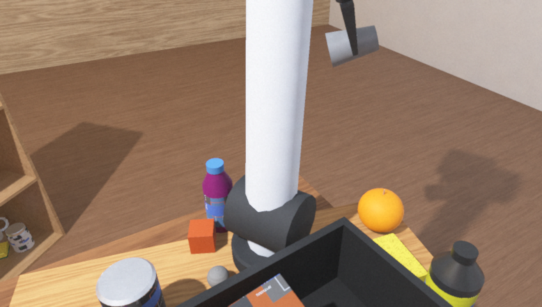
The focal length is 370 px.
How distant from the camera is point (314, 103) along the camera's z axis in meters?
2.508

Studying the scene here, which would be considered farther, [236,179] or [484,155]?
[484,155]

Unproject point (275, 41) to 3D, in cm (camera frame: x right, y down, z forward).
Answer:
(0.5, -12.9, 42.2)

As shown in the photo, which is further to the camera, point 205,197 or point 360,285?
point 205,197

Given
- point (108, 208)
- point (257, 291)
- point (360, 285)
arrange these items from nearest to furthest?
point (257, 291) → point (360, 285) → point (108, 208)

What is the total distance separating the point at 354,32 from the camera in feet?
2.060

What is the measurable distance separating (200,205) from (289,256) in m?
1.228

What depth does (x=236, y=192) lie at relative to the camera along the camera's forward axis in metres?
0.569

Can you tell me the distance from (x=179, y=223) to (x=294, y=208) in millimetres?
280

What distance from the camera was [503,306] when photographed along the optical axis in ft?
3.992

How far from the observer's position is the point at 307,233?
0.599 m

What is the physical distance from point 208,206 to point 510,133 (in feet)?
6.978

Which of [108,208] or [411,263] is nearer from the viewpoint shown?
[411,263]

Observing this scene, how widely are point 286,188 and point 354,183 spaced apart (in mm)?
1310

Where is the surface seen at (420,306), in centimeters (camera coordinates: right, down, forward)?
(18.2, 18.5, 44.4)

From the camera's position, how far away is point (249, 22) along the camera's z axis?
1.420 ft

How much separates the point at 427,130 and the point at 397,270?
1914 mm

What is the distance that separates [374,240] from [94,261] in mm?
479

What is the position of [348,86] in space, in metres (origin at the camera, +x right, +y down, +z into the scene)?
(0.581, -0.500, 2.741)

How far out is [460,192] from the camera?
1.702m

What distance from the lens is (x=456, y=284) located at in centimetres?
46.5

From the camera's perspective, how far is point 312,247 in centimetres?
50.8

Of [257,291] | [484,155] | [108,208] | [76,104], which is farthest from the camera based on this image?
[76,104]
